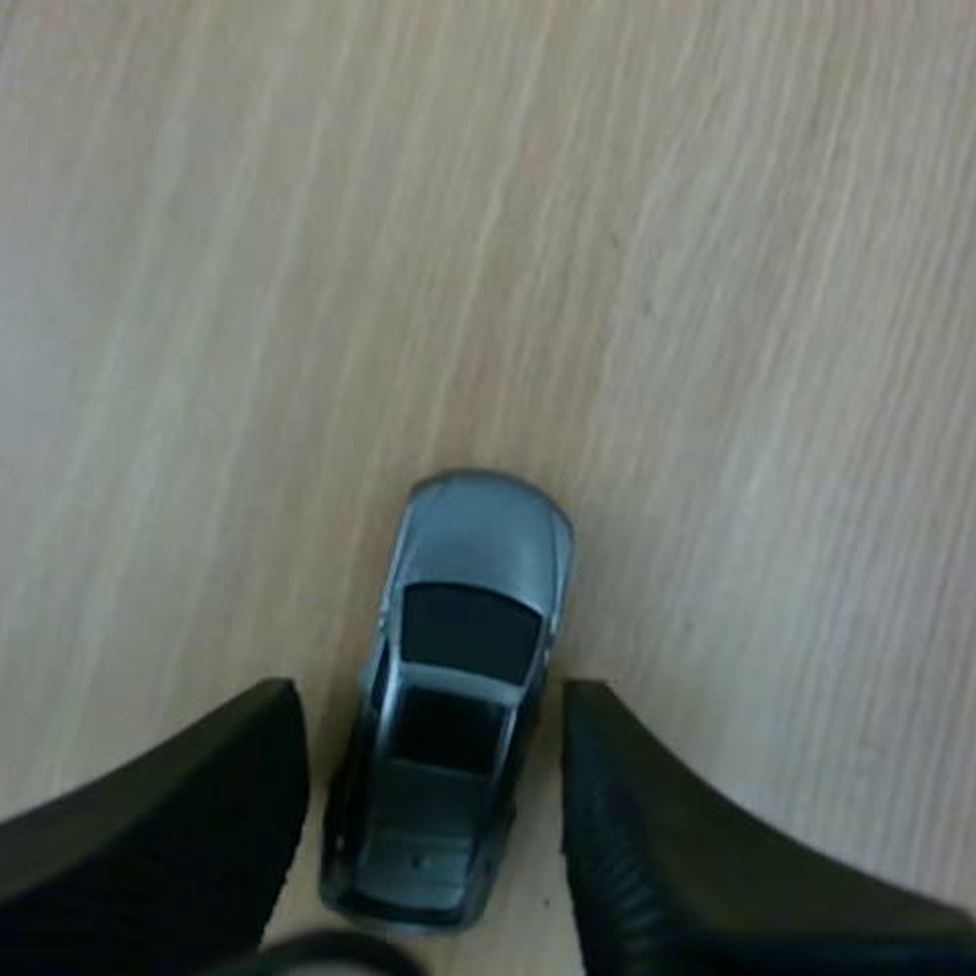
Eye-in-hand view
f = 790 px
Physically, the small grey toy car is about 64 mm in length.
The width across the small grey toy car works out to 24 mm.
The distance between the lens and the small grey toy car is 107 mm.
